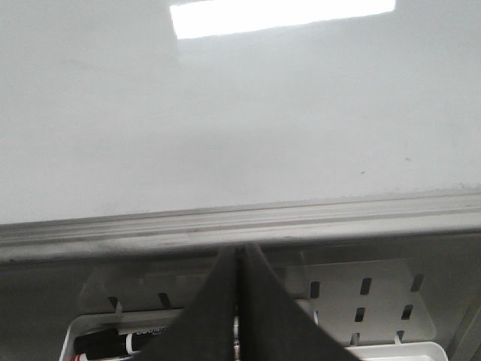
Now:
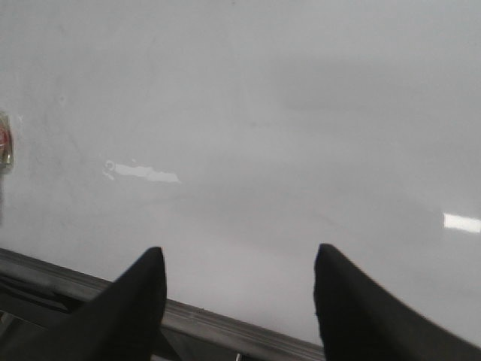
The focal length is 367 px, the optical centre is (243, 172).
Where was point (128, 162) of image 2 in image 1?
out of view
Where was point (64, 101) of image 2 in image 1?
out of view
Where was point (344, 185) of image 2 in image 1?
[89, 28]
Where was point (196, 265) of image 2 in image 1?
out of view
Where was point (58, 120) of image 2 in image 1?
out of view
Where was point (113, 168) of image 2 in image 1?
out of view
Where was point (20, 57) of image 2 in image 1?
out of view
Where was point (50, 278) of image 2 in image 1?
out of view
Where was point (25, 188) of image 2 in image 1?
out of view
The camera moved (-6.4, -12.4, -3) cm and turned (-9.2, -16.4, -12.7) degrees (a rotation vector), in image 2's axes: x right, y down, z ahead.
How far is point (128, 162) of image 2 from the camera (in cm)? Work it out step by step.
Same point in image 1: out of view, so can't triangulate
Depth ≈ 27.1 cm
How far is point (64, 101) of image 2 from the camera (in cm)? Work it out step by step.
Same point in image 1: out of view, so can't triangulate
Depth ≈ 28.7 cm
